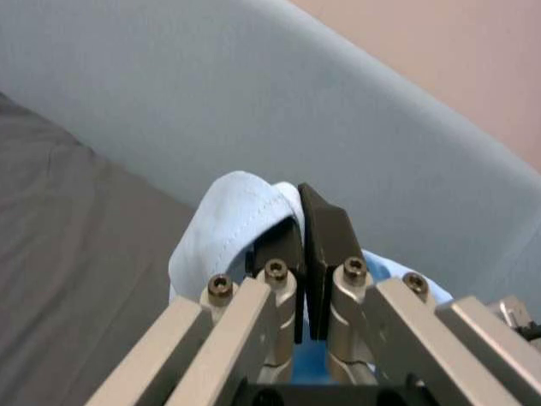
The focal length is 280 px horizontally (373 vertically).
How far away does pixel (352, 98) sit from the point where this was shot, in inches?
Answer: 22.4
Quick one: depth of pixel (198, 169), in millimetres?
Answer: 617
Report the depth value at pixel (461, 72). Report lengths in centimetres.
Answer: 65.6
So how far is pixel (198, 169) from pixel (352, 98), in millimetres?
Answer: 348
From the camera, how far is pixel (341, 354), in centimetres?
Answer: 9.8
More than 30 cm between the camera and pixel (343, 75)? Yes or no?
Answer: Yes
